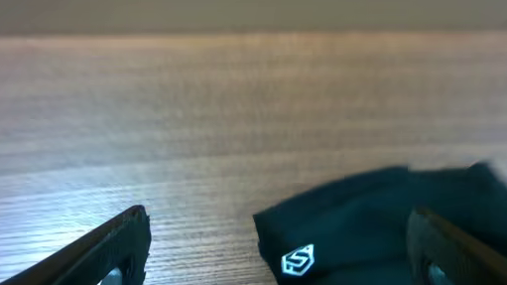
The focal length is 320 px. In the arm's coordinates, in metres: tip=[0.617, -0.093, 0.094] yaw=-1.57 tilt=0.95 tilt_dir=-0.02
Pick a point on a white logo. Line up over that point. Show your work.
White logo: pixel (298, 261)
Going straight down, the gripper lands at: (273, 248)
Error right in the picture ≈ 0.013 m
Error up in the picture ≈ -0.006 m
Picture right, in the arm's axes = (cos(yaw), sin(yaw)) = (cos(-1.57), sin(-1.57)) = (0.001, -1.000)
Picture up, in the arm's axes = (-sin(yaw), cos(yaw)) = (1.000, 0.001)
Move = error right × picture right + error up × picture up = 0.013 × (0.001, -1.000) + (-0.006) × (1.000, 0.001) = (-0.006, -0.013) m
New position = tip + move = (0.617, -0.093) + (-0.006, -0.013) = (0.611, -0.106) m
Length of the move = √((-0.006)² + (-0.013)²) = 0.014 m
Lined up before moving (within 0.02 m)? 0.014 < 0.02, so yes
